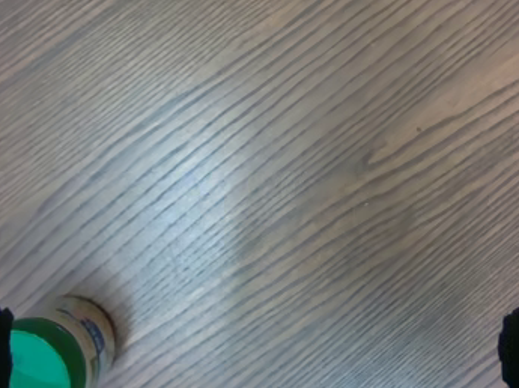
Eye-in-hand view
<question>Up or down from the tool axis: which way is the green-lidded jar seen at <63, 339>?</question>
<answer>Down</answer>
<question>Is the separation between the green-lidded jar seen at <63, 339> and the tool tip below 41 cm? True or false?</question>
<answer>True</answer>
